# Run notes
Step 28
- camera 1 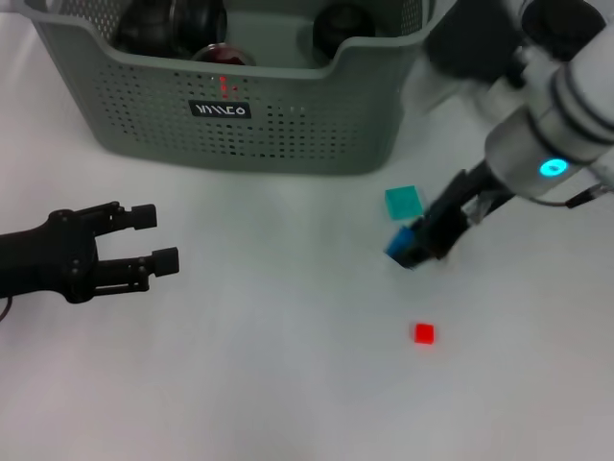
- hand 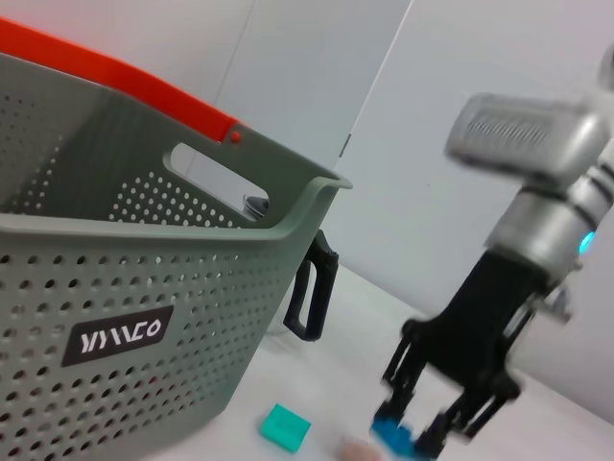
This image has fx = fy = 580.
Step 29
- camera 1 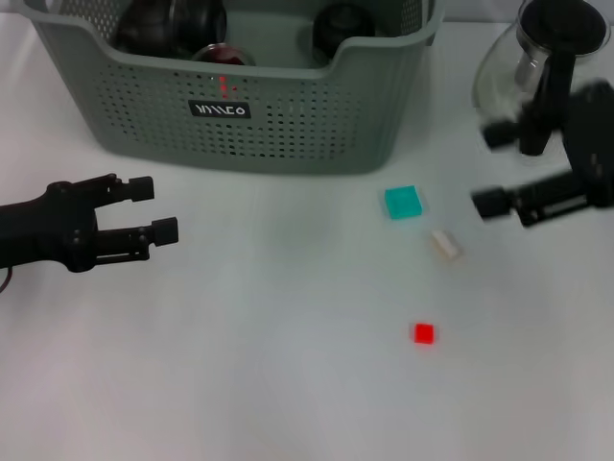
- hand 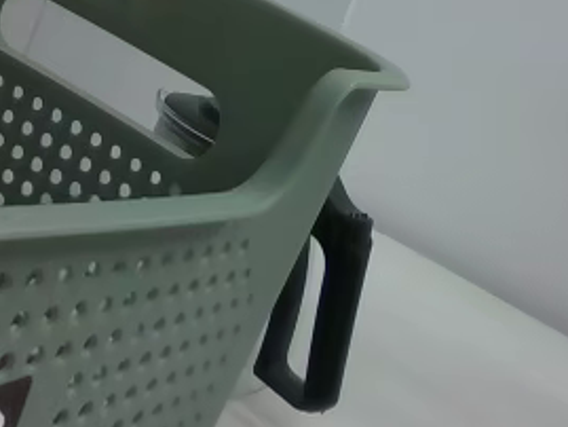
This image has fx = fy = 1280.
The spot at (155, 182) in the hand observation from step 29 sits forty-six centimetres from the camera.
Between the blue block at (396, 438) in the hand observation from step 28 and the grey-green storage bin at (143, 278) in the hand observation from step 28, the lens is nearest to the grey-green storage bin.
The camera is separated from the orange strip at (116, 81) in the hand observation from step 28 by forty-nine centimetres.
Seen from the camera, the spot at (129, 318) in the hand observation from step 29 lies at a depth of thirty-one centimetres.
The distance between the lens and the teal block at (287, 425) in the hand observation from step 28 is forty-four centimetres.
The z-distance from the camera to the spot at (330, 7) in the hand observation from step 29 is ninety-six centimetres.
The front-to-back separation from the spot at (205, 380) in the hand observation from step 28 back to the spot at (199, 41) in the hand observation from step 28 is twenty-two centimetres.
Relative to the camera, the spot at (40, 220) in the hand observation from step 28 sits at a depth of twenty centimetres.
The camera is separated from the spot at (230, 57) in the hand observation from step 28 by sixty-three centimetres.
